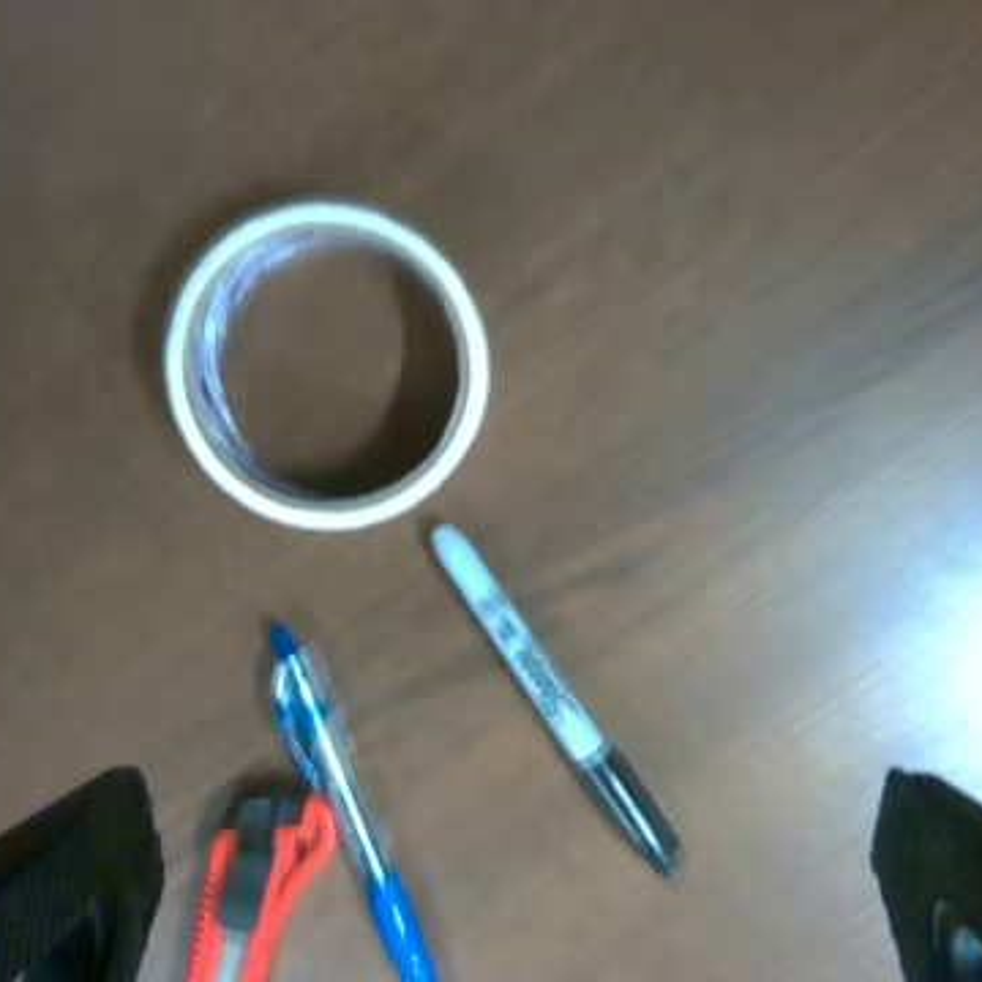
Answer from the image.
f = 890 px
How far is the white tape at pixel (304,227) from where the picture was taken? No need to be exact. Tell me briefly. 25 centimeters from the camera.
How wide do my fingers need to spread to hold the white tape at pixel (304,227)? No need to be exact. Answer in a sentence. It's about 9 centimeters across.
